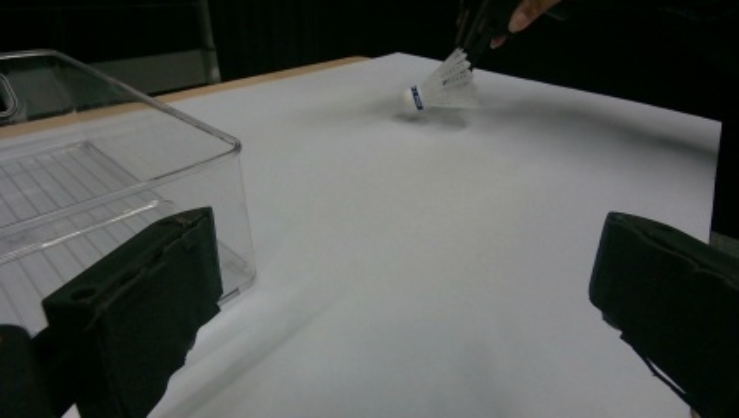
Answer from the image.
How far does the shuttlecock at (440, 87) lie from the point of view of this shot (cm)?
About 39.4cm.

Give the depth of the spot at (293, 35) relative to the camera. In cm, please.
About 134.5cm.

Next: the spot at (155, 168) or the bin wall at (173, 182), which is closer to the camera?
The bin wall at (173, 182).

Determine whether the spot at (483, 134) is positioned farther from the camera than the spot at (162, 349).
Yes.

